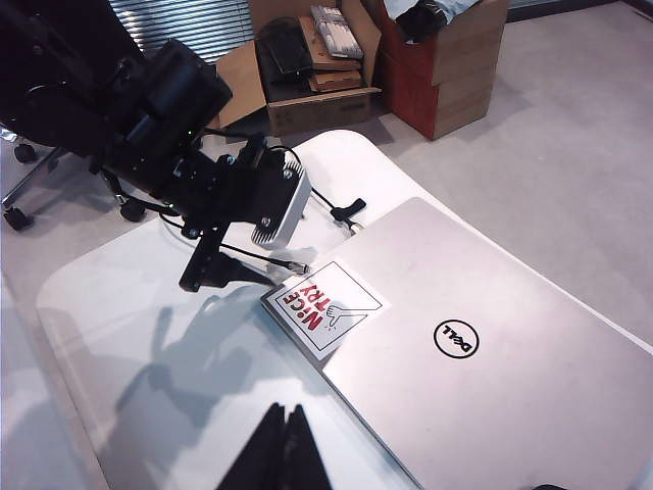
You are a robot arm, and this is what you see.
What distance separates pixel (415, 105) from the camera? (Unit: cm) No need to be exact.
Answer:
Maybe 177 cm.
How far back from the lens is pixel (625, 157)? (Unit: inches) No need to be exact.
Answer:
The camera is 65 in from pixel (625, 157).
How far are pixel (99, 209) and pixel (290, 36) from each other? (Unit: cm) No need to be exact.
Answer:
105 cm or so.
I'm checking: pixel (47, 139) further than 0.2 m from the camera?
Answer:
Yes.
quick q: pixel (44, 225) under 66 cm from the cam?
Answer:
No.
